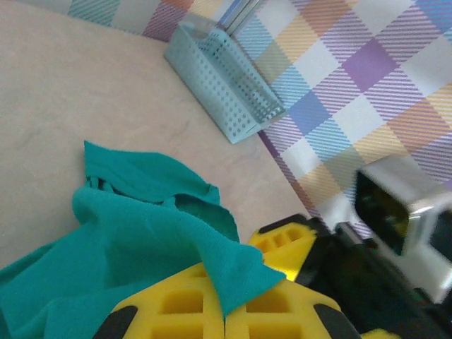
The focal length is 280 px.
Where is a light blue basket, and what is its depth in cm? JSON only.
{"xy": [234, 111], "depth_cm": 58.9}
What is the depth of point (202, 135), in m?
0.575
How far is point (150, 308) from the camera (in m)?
0.062
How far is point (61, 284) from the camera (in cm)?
25.1
